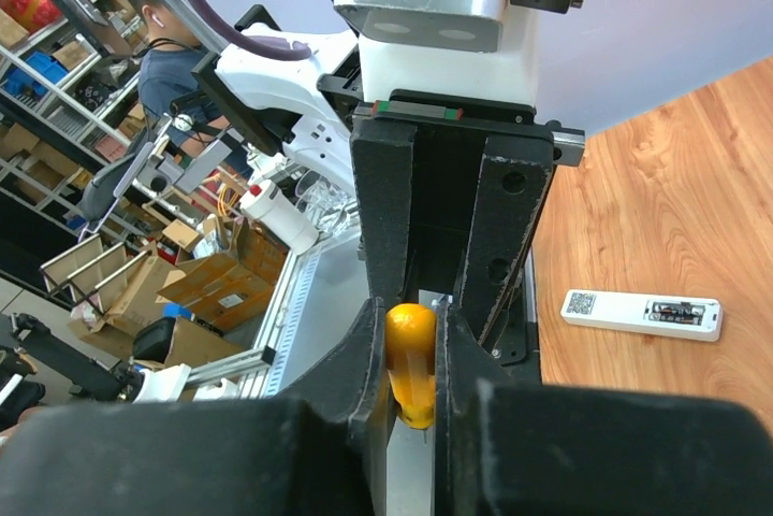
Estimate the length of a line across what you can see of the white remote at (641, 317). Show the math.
Actual size ≈ 3.8 cm
Opposite edges: (640, 332), (643, 294)
Size in pixels = √((643 - 640)² + (332 - 294)²) = 38 px
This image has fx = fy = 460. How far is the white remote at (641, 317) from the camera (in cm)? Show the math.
Depth = focal length · actual size / size in pixels = 460 · 3.8 / 38 = 46.0 cm
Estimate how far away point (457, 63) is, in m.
0.139
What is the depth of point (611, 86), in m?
0.668
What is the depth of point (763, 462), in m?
0.031
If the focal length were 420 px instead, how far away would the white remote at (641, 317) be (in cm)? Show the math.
Depth = focal length · actual size / size in pixels = 420 · 3.8 / 38 = 42.0 cm
